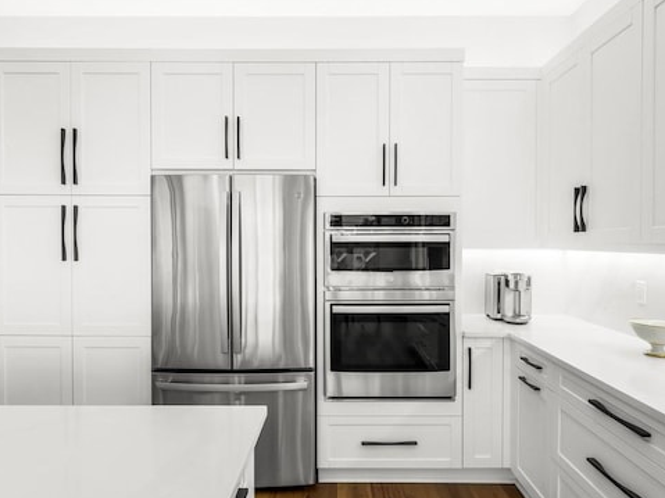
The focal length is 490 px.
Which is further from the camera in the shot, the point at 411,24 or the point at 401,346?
the point at 411,24

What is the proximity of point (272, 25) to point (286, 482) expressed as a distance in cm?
284

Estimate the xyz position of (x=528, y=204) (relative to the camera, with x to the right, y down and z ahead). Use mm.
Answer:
(1182, -268, 2938)

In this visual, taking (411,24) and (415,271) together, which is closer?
(415,271)

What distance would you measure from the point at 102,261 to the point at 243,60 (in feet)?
4.29

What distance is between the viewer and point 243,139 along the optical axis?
2.62m

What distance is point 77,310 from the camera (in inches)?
103

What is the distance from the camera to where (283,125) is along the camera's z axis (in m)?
2.62

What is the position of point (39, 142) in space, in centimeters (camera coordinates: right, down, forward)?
(-156, -57, 262)

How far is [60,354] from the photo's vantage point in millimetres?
2633

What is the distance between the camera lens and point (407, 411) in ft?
8.62

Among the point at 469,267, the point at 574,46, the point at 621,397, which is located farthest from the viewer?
the point at 469,267

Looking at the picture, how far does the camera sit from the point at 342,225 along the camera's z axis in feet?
8.55

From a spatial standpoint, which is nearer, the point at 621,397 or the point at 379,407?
the point at 621,397

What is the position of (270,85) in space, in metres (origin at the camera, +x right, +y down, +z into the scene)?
(-0.33, -0.87, 2.61)

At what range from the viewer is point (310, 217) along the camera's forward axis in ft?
8.42

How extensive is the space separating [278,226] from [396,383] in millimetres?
1051

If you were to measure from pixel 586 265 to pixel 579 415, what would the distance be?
1326 mm

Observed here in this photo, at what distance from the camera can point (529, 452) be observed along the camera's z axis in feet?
7.84

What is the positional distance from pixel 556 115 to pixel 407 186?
37.1 inches

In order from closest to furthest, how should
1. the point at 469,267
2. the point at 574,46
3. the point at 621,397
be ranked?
the point at 621,397 → the point at 574,46 → the point at 469,267

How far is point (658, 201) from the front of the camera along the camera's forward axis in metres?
1.84

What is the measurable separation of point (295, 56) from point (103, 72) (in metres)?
1.02
